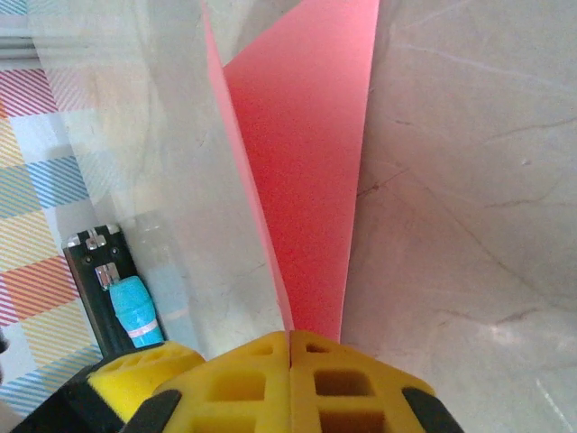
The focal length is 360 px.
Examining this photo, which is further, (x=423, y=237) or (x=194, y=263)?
(x=194, y=263)

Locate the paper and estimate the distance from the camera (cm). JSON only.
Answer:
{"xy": [306, 144], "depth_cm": 12.7}

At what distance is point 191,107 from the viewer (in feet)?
0.68

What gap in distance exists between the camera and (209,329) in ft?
1.01

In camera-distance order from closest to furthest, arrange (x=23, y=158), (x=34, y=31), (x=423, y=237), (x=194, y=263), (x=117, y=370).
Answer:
(x=423, y=237) < (x=117, y=370) < (x=194, y=263) < (x=34, y=31) < (x=23, y=158)

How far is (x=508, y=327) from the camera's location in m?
0.10

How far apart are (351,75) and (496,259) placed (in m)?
0.07

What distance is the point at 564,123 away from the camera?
7.4 cm

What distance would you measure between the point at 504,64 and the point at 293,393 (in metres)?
0.08

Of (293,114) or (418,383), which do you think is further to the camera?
(293,114)

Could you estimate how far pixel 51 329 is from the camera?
2.026 ft

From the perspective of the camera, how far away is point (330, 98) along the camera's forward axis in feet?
0.38

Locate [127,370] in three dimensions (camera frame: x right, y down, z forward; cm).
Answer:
(-7.6, 7.4, 17.1)

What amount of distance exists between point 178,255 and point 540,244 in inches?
10.98

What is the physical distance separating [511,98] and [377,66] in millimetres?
39

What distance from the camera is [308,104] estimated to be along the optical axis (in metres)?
0.12

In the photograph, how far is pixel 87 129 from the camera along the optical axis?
46.9cm

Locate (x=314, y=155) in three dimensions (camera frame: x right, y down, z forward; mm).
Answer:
(11, -22, 127)
